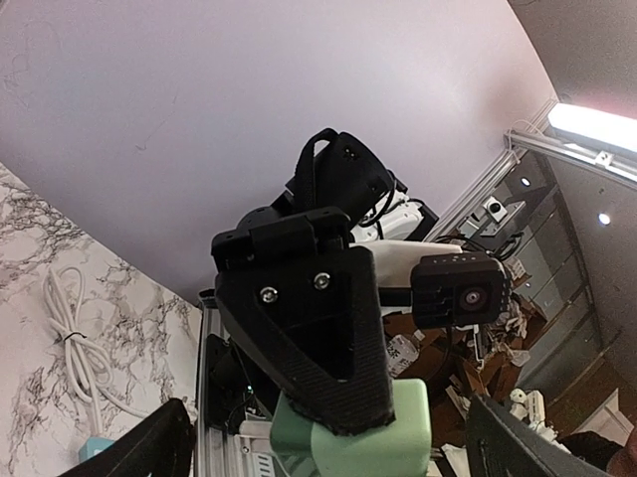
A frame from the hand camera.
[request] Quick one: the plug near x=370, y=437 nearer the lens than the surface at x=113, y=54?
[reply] yes
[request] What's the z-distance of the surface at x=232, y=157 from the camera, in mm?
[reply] Approximately 567 mm.
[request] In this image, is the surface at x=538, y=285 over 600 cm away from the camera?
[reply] no
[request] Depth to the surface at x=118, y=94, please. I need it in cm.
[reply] 46.5 cm or so.
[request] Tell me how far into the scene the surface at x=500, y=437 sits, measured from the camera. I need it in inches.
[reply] Approximately 2.6 in.
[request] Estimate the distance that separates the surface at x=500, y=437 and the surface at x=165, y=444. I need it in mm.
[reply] Around 83 mm, point to point.
